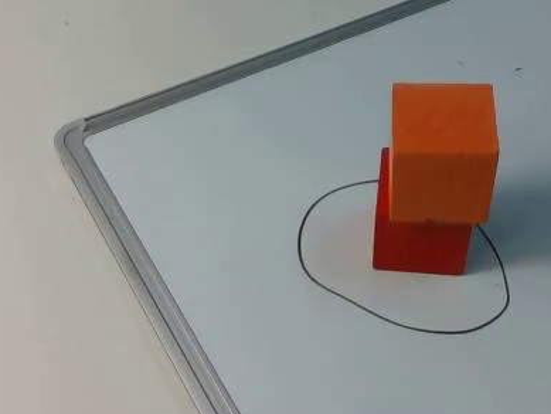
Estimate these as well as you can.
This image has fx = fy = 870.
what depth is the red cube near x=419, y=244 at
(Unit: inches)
I'd estimate 18.4in.

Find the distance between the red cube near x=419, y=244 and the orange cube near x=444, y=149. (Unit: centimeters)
It's about 7.6cm.

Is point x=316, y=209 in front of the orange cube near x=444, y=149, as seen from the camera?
nope

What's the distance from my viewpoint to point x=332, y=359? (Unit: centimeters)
It's 45.1cm away.

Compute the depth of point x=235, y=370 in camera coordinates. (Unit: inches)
Close to 17.7in.

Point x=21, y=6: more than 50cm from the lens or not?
yep

